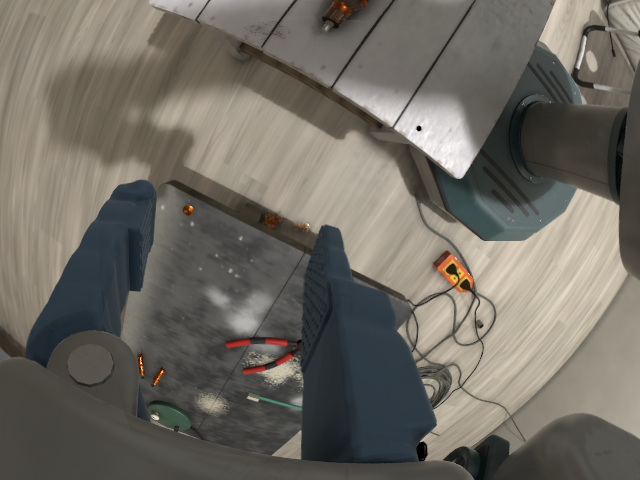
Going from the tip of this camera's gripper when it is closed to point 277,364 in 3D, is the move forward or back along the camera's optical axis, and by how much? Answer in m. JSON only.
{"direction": "forward", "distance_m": 0.337}

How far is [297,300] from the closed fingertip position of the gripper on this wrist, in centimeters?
31.5

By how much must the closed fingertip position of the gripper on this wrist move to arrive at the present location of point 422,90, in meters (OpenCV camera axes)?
(0.127, -0.185, 0.145)

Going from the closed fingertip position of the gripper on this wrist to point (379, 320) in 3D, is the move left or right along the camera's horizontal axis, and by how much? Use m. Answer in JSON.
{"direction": "right", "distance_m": 0.021}

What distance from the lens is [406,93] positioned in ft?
0.952

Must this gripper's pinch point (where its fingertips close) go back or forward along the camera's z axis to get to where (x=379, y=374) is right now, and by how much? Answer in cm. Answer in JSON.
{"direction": "back", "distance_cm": 9.0}

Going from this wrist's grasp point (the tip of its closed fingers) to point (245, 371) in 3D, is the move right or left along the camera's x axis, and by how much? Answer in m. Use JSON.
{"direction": "left", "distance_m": 0.138}

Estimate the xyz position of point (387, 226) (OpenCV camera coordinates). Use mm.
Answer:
(176, -35, 720)

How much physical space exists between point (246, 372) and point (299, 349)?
0.122 m

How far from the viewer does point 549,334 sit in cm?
99.5

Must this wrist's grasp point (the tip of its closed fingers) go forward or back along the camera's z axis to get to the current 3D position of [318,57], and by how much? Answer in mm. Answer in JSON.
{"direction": "forward", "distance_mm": 125}

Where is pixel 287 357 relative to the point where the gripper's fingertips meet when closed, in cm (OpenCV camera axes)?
(-5.4, 20.7, 33.2)

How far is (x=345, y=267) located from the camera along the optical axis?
0.101m

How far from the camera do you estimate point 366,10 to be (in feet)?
0.814

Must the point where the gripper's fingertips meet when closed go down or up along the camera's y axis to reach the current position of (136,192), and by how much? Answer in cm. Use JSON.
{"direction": "up", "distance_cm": 2.6}

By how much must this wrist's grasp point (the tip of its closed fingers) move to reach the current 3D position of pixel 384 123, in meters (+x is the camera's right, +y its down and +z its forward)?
(0.081, -0.144, 0.165)

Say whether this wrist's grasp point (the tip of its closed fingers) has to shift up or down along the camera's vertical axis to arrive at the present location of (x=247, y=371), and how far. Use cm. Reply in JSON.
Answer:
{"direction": "down", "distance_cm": 24.6}

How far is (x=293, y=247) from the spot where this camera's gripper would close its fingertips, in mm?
267
